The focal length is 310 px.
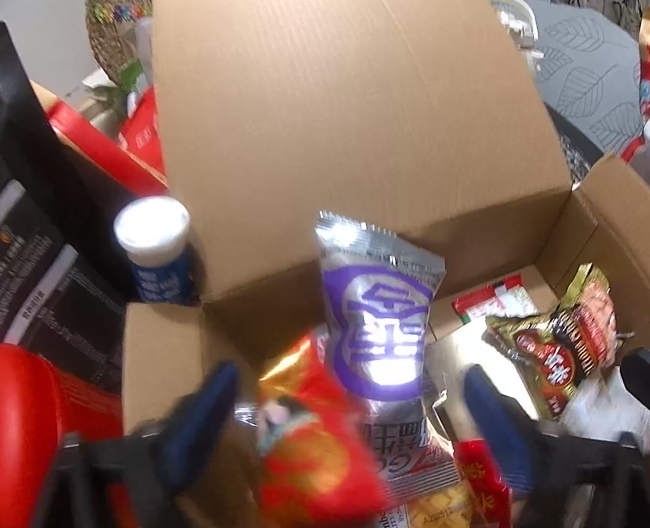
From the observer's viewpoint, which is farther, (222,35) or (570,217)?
(570,217)

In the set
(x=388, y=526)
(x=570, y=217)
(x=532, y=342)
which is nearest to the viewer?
(x=388, y=526)

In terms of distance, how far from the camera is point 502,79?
0.461 ft

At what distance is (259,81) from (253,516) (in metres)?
0.205

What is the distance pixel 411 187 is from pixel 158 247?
118mm

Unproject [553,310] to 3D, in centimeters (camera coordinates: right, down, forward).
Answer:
(12.3, 2.4, 13.2)

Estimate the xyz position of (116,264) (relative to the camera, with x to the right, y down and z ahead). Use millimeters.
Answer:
(-123, -1, 152)

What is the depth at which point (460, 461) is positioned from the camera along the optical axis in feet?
0.356

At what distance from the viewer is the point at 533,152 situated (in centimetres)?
14.5

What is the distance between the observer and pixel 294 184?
0.143m

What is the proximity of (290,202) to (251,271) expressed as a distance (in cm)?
3.7

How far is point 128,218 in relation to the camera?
4.40 inches

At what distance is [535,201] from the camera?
150mm

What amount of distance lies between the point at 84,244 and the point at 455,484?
216 millimetres

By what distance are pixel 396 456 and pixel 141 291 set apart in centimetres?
12.7

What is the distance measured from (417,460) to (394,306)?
0.061 metres

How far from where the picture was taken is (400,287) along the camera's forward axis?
0.379 feet

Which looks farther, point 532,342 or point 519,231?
point 519,231

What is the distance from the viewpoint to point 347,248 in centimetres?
13.0

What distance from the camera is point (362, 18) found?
0.137 metres

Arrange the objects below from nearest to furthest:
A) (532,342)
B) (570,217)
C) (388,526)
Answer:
1. (388,526)
2. (532,342)
3. (570,217)

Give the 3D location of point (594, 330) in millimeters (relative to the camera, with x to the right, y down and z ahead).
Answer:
(140, 33, 113)

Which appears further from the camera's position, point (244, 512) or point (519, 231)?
point (519, 231)
